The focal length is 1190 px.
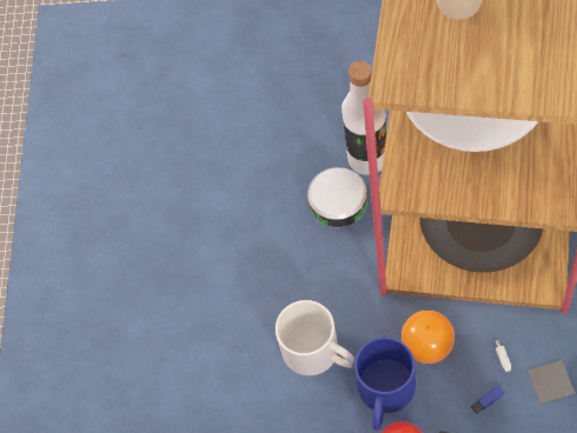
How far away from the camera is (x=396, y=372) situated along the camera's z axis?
1615 mm

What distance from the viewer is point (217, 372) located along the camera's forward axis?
64.82 inches

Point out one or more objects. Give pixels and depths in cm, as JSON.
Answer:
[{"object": "bottle", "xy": [357, 121], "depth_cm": 163.8}, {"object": "mug", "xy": [310, 337], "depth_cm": 165.1}, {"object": "plug", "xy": [488, 399], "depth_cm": 157.9}]

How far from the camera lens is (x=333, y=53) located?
186.9 centimetres

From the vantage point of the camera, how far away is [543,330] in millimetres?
1625

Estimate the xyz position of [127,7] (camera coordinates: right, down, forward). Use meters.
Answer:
(-0.263, -0.342, 1.952)

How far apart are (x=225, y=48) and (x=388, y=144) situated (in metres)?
0.496

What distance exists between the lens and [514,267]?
165.7cm

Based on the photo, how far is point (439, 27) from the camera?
1.269 meters

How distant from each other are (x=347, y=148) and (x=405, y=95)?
497 mm

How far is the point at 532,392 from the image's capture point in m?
1.587

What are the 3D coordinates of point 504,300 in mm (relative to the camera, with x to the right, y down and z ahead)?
(297, 116, 1636)

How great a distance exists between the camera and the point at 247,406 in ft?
5.313

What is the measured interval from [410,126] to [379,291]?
0.279m

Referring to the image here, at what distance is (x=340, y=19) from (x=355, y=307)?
0.498m
